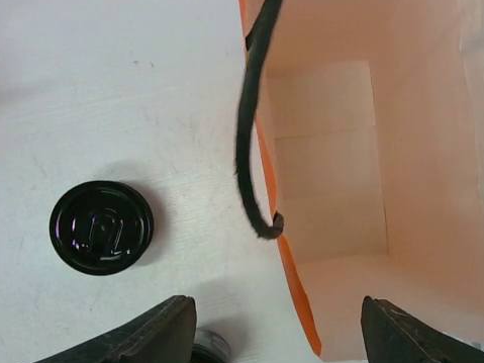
Does the end effector need a leftward or rightward shift to align with the bag near [383, 152]? -> right
Looking at the image, how far left or right of the fingertips is the lid near [102, 220]? -> left by 16.9 cm
How far forward until the jaws are level with the lid near [102, 220]? -> 17.3 cm
